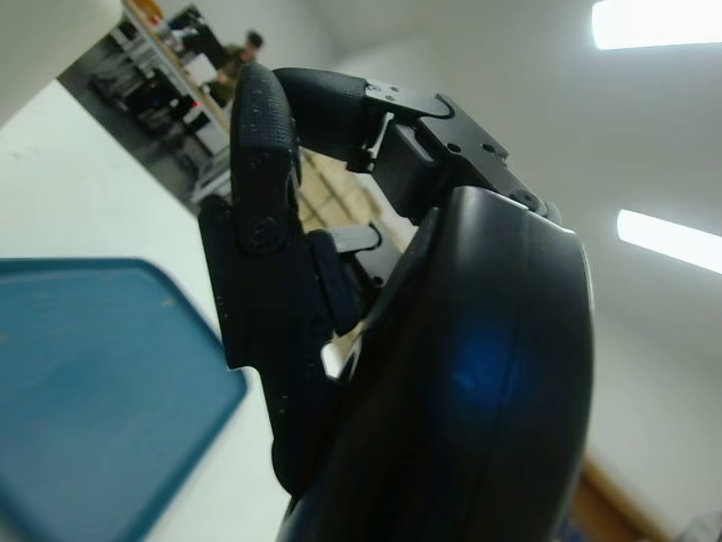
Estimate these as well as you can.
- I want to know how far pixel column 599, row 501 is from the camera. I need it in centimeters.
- Roughly 222.4 cm from the viewpoint.
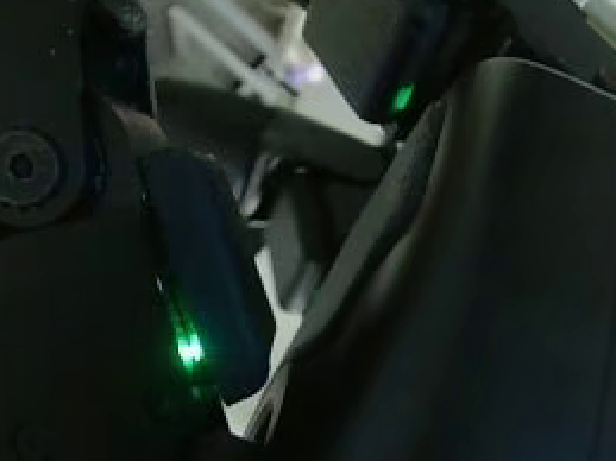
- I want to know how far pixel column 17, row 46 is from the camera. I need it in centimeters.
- Roughly 7.3 cm from the viewpoint.
